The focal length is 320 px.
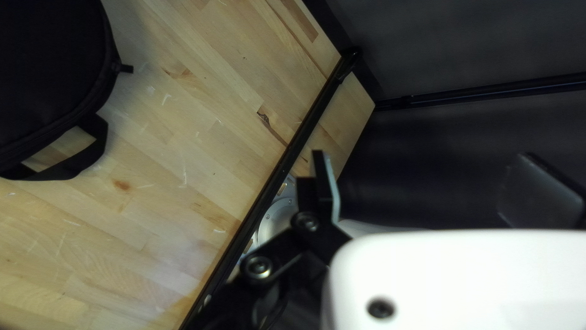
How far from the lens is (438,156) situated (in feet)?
2.598

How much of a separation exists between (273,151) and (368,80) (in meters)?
0.481

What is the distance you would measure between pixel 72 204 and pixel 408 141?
76.4cm

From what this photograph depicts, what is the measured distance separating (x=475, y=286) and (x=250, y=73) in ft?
1.728

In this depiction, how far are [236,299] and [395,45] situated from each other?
809 millimetres

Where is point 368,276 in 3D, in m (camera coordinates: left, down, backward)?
(-0.017, 0.025, -0.070)

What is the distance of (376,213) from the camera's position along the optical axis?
2.830ft

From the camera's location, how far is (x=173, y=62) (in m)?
0.469

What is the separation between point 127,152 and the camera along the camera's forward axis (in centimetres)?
43.5

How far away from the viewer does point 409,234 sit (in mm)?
80

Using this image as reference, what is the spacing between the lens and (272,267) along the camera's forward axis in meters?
0.094

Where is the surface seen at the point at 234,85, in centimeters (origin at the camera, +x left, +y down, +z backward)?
(8.9, -12.5, -53.4)

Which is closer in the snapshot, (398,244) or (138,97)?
(398,244)

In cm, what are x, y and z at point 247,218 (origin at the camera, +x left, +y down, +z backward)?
(7.1, 10.1, -55.6)

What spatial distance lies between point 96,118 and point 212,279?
0.293 metres

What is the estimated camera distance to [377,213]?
86.0cm

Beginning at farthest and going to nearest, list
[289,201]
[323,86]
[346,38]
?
[346,38], [323,86], [289,201]

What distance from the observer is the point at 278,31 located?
1.920 feet

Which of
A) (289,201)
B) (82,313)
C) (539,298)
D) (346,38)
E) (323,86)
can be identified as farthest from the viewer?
(346,38)

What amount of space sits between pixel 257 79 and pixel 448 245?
1.704ft

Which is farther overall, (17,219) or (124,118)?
(124,118)

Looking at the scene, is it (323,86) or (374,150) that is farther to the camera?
(374,150)

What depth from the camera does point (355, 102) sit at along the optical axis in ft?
2.383
